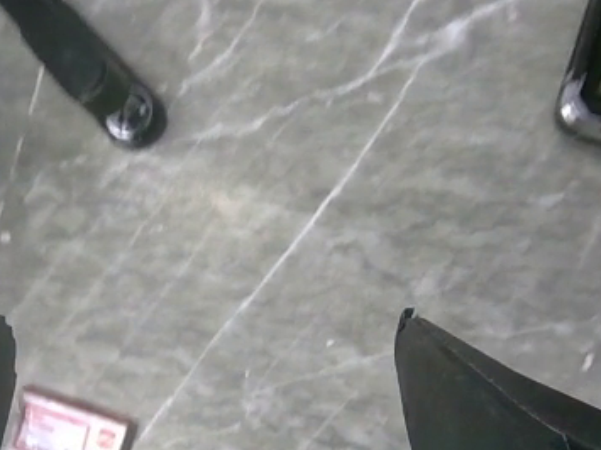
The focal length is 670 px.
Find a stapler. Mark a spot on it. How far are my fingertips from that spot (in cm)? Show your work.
Where the fingertips would meet: at (203, 329), depth ≈ 14.9 cm
Stapler: at (73, 54), depth ≈ 33.0 cm
Forward = object depth - fingertip depth = 33.0 - 14.9 = 18.1 cm
Right of the fingertips ≈ -7.1 cm
Down from the fingertips ≈ -11.4 cm
Total distance = sqrt(forward^2 + right^2 + down^2) = sqrt(18.1^2 + (-7.1)^2 + (-11.4)^2) = 22.5 cm
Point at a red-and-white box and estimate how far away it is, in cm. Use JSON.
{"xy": [66, 437], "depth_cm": 37.0}
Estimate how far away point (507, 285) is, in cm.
34.4
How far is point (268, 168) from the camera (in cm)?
37.4
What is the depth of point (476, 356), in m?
0.117
